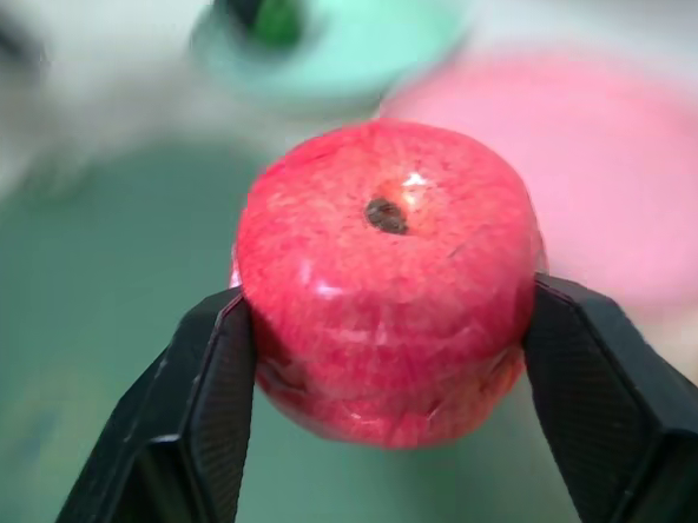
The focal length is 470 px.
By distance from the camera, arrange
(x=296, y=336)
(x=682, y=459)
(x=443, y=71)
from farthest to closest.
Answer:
(x=443, y=71), (x=296, y=336), (x=682, y=459)

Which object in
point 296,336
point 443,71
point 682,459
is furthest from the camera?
point 443,71

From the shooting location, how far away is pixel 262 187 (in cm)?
9.4

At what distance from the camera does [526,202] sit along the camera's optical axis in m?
0.093

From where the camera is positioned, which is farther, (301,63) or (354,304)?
(301,63)

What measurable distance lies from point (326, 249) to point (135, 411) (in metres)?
0.039

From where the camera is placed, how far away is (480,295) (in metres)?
0.078

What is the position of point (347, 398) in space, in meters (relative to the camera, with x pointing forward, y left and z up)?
(0.081, 0.000, -0.024)

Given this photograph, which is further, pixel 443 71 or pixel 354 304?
pixel 443 71

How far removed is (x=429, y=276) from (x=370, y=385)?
2.1 cm

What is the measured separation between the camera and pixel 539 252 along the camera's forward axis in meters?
0.093

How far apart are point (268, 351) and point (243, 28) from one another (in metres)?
0.284

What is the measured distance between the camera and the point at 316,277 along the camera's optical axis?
78 mm

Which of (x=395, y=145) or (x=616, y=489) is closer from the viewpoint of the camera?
(x=616, y=489)

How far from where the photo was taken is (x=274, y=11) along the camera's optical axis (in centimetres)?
30.5

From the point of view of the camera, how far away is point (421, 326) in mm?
76

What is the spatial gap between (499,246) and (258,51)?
29.2cm

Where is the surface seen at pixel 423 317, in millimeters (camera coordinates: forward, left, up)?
(76, -12, -9)

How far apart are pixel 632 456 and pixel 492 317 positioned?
2.8 cm

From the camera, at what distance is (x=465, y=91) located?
293mm

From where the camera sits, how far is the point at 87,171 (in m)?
0.265

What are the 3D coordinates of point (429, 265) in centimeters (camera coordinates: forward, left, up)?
(7.8, -1.3, -0.1)
